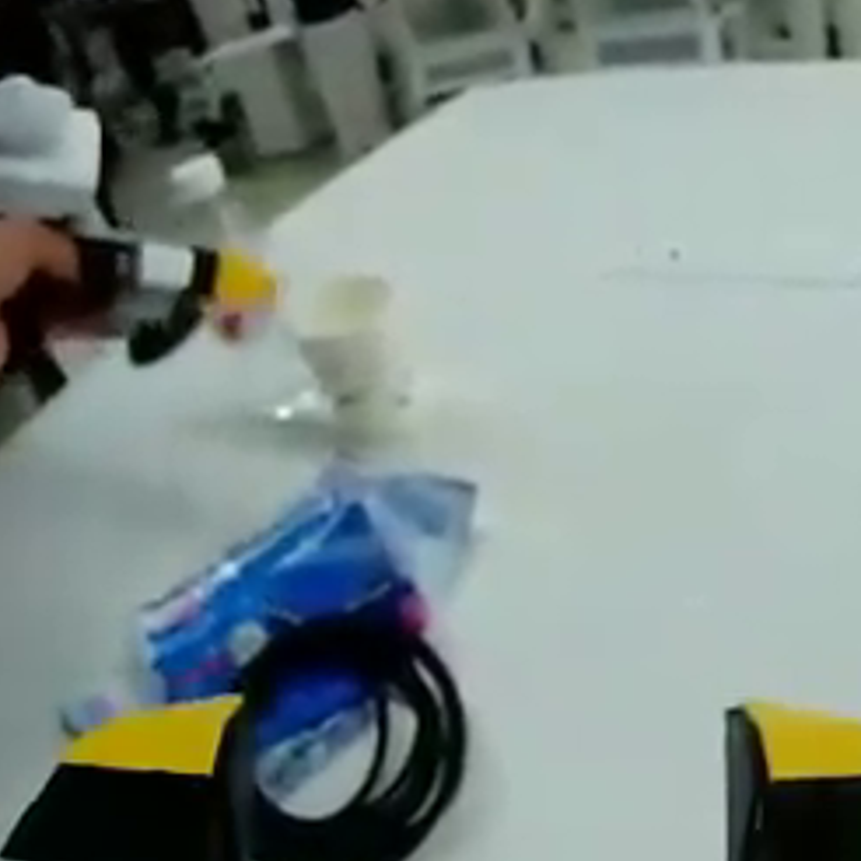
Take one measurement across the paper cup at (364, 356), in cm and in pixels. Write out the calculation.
Actual size ≈ 5.1 cm
Opposite edges: (309, 367), (398, 350)
Size in the image = √((398 − 309)² + (367 − 350)²) = 91 px
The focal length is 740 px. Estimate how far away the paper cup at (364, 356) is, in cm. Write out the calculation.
Distance from the camera = focal length × actual size ÷ size in the image = 740 × 5.1 ÷ 91 = 41.5 cm
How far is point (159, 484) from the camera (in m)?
0.46
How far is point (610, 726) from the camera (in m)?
0.25
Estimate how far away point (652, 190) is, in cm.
64.1
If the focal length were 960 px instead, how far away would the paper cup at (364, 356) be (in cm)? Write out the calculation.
Distance from the camera = focal length × actual size ÷ size in the image = 960 × 5.1 ÷ 91 = 53.8 cm
